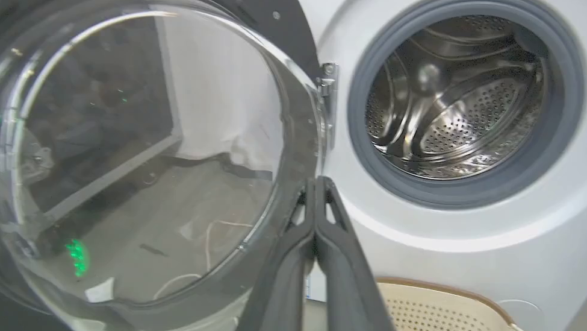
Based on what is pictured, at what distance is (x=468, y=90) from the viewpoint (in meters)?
0.719

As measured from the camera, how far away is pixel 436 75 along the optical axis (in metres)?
0.735

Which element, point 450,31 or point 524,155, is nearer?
point 524,155

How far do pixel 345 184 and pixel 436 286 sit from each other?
27.2 centimetres

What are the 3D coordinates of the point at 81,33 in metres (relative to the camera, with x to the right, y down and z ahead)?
(-0.137, -0.086, 0.201)

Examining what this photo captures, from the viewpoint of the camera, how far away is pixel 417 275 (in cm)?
55.1

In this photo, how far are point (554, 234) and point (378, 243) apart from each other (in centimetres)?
29.2

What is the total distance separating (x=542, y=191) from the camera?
16.87 inches

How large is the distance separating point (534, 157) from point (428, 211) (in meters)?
0.188

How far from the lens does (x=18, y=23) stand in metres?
0.184

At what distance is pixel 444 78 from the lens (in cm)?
73.2

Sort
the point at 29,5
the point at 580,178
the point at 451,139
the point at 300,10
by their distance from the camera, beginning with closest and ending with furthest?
the point at 29,5, the point at 300,10, the point at 580,178, the point at 451,139

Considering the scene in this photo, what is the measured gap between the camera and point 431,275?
1.772 ft

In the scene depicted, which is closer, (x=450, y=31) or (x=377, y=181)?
(x=377, y=181)

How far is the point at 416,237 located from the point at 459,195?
0.363 feet

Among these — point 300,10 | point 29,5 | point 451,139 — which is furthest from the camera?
point 451,139

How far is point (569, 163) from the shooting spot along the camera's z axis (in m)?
0.400

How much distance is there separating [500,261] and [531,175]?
165 millimetres

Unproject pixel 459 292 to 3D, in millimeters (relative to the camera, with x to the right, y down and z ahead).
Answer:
(315, 245, 529)

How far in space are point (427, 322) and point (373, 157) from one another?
36.4 centimetres

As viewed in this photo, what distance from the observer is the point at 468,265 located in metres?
0.506

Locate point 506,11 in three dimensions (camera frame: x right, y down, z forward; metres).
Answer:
(0.273, -0.200, 0.348)
